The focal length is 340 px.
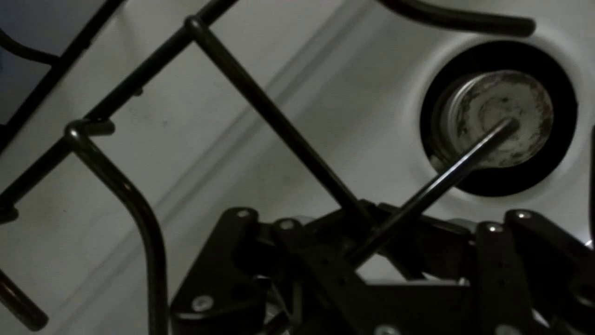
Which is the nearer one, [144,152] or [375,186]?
[144,152]

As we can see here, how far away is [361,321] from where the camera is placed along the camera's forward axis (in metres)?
0.072

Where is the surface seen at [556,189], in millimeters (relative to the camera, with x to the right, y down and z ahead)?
(175, 14, 233)

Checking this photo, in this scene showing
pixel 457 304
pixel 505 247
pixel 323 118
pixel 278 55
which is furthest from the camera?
pixel 323 118

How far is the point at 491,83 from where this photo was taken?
0.209m

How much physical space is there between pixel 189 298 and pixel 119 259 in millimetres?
176

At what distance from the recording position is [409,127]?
23.0cm

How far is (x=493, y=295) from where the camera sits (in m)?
0.080

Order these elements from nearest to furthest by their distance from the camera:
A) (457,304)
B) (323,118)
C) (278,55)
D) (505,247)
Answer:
(457,304)
(505,247)
(278,55)
(323,118)

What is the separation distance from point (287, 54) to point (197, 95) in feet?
0.199

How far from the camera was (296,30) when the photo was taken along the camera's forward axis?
20.2 cm

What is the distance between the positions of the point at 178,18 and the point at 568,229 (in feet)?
0.963

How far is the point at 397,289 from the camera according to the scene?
93 millimetres

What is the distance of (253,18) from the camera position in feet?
0.660

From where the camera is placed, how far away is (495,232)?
0.384ft

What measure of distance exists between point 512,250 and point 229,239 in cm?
8.9

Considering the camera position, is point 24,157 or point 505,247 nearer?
point 505,247

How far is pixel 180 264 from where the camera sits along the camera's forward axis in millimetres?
249

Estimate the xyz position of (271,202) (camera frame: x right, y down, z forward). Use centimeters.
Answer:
(-2.0, 2.4, 24.2)

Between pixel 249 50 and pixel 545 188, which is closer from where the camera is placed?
pixel 249 50

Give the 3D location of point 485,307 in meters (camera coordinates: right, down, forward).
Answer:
(0.041, 0.031, 0.076)

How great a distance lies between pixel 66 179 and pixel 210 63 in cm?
12.1

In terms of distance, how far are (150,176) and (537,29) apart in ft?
0.856
